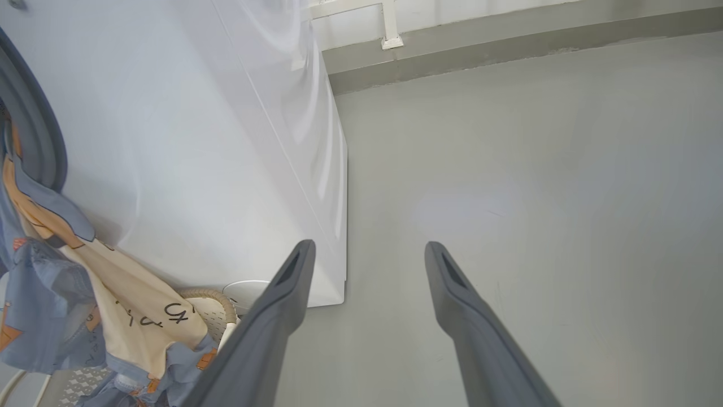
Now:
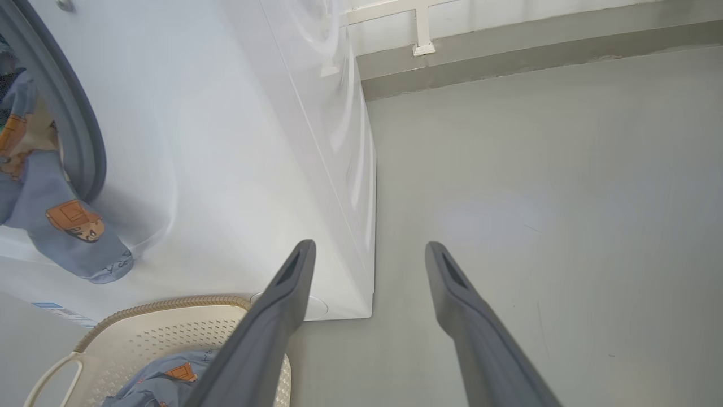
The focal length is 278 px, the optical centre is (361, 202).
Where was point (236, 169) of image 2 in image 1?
[196, 161]
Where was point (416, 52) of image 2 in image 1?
[384, 45]
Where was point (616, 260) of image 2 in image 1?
[567, 239]
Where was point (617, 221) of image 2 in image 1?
[569, 203]
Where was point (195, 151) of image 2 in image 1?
[154, 144]
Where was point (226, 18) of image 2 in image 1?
[175, 16]
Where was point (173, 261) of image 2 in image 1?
[141, 256]
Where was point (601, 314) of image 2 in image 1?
[553, 288]
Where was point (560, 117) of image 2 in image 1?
[520, 107]
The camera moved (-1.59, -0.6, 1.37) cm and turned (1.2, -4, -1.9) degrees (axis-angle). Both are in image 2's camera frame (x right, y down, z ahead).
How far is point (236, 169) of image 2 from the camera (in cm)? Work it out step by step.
In image 1: (196, 161)
Lens distortion: small
Without the rotation = (196, 161) rotated by (-1.2, 4, 1.9) degrees = (223, 163)
Parallax in x = 223 − 236 = -13 px
Pixels from centre = 223 − 361 = -138 px
Depth = (focal length × move right − pixels from centre × move ahead) / parallax = (278 × (-1.59) − (-138) × 1.37) / (-13) = (-442.02 − (-189.06)) / (-13) = -252.96 / (-13) = 19.5 cm
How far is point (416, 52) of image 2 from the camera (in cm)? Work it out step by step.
In image 1: (384, 45)
Lens distortion: small
Without the rotation = (384, 45) rotated by (-1.2, 4, 1.9) degrees = (408, 52)
Parallax in x = 408 − 416 = -8 px, too small to triangulate
Estimated depth ≈ 73.2 cm
